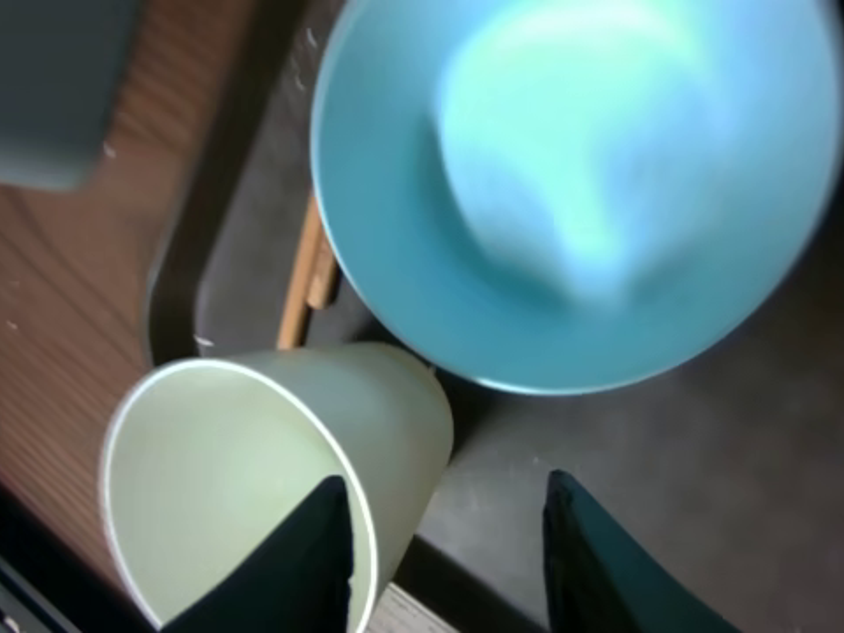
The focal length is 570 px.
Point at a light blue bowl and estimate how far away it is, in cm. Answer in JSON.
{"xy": [533, 343], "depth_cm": 15.7}
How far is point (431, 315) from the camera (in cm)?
15.7
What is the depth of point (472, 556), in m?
0.20
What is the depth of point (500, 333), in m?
0.16
